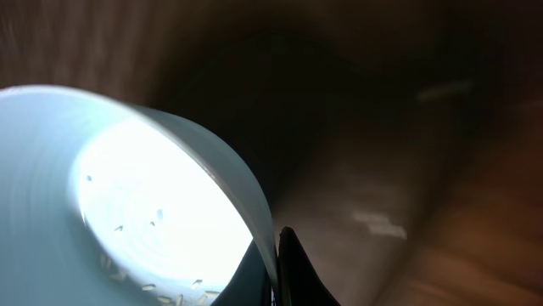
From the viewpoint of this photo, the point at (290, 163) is 5.8 inches away.
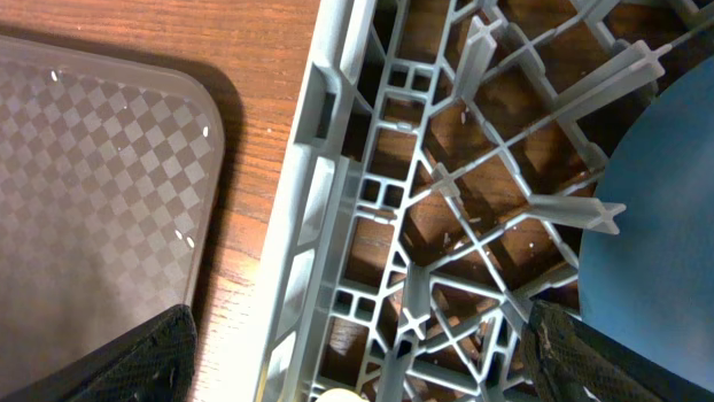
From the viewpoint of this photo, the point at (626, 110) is 7.8 inches away.
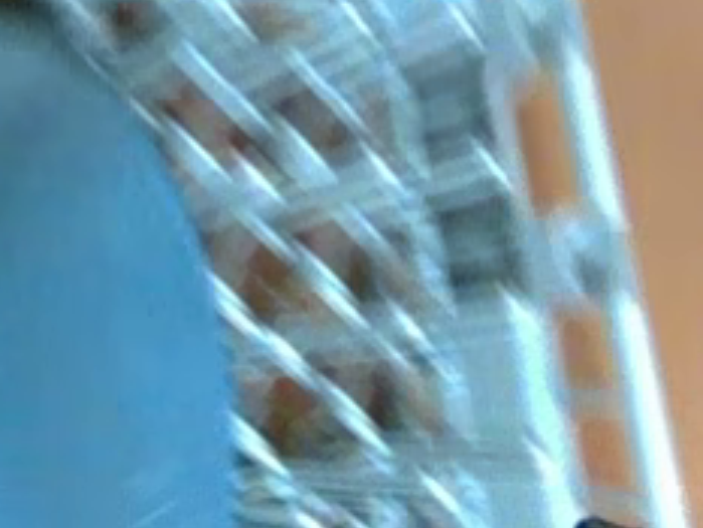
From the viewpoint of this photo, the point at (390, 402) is 16.5 inches away.
